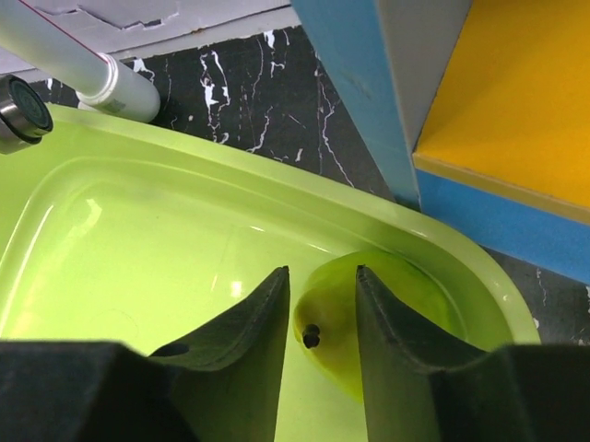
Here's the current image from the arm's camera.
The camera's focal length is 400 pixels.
point (219,297) depth (centimetres) = 25.5
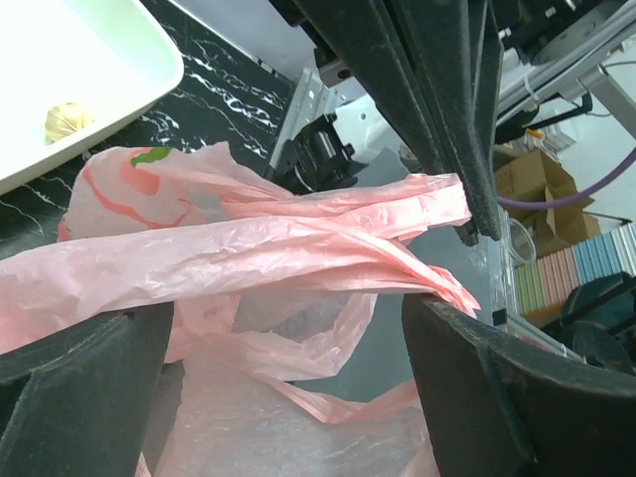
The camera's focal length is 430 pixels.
point (145,123) depth (centimetres) = 53.5
